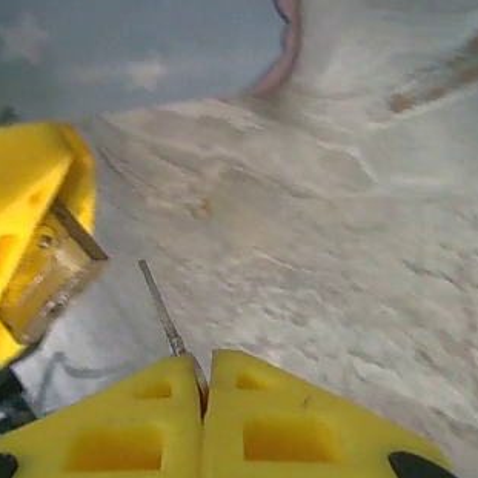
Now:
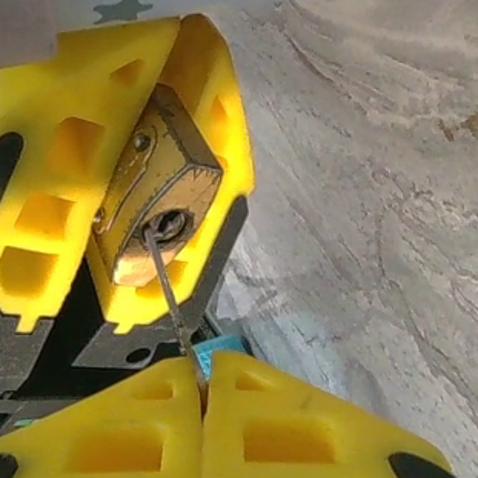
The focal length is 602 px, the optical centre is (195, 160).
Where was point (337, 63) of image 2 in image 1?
[125, 161]
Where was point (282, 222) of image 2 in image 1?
[91, 299]
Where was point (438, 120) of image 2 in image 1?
[187, 204]
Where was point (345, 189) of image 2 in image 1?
[134, 264]
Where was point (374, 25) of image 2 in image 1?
[147, 132]
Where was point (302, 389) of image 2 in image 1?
on the gripper
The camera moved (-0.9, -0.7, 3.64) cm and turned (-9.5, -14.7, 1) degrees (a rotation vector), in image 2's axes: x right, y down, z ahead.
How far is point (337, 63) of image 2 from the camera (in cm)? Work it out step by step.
Same point in image 1: (125, 161)
Lens distortion: small
With the camera's turn undone = (125, 161) rotated by (9.5, 14.7, -1) degrees = (280, 59)
Shift in x = 280 - 337 = -57 px
Pixels from centre = 280 - 195 = 85 px
Depth = (focal length * move right - pixels from centre * move ahead) / shift = (602 * (-0.9) - 85 * 3.64) / (-57) = (-541.8 - 309.4) / (-57) = -851.2 / (-57) = 14.9 cm
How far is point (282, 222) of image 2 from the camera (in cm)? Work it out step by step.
Same point in image 1: (91, 299)
Lens distortion: small
With the camera's turn undone = (91, 299) rotated by (9.5, 14.7, -1) degrees = (249, 196)
Shift in x = 249 - 282 = -33 px
Pixels from centre = 249 - 195 = 54 px
Depth = (focal length * move right - pixels from centre * move ahead) / shift = (602 * (-0.9) - 54 * 3.64) / (-33) = (-541.8 - 196.56) / (-33) = -738.36 / (-33) = 22.4 cm
